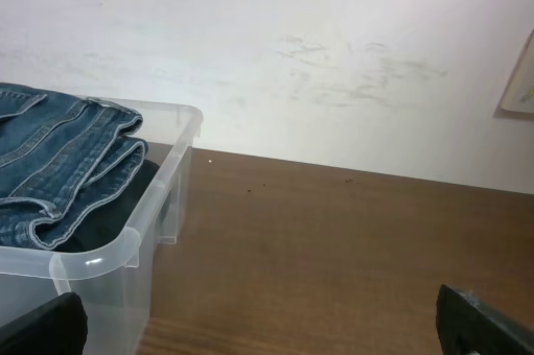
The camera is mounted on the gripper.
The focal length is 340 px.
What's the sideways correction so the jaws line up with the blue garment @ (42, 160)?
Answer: 0.17 m left
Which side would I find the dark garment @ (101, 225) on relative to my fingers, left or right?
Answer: Left
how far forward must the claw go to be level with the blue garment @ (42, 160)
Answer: ~0.19 m
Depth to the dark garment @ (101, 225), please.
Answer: ~0.26 m
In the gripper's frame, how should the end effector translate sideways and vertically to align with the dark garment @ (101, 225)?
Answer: 0.11 m left / 0.06 m down
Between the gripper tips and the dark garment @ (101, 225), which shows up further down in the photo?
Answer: The gripper tips
